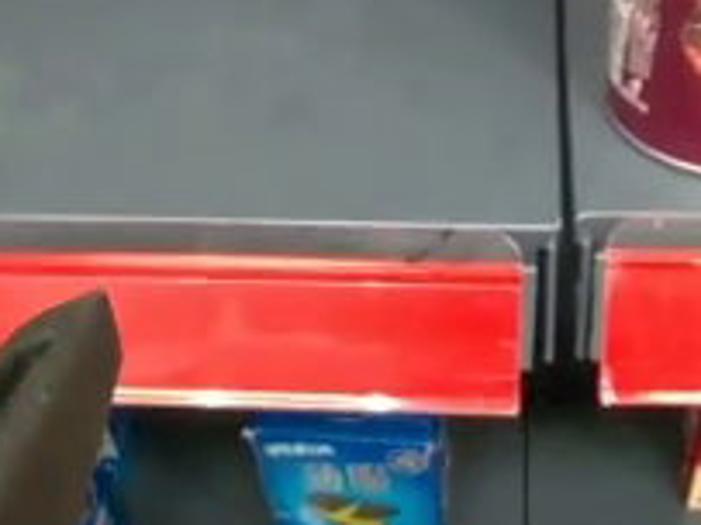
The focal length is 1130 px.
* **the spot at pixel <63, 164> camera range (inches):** 12.8
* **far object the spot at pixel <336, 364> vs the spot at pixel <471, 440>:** spot at pixel <471, 440>
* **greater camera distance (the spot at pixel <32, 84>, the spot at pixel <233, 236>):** spot at pixel <32, 84>
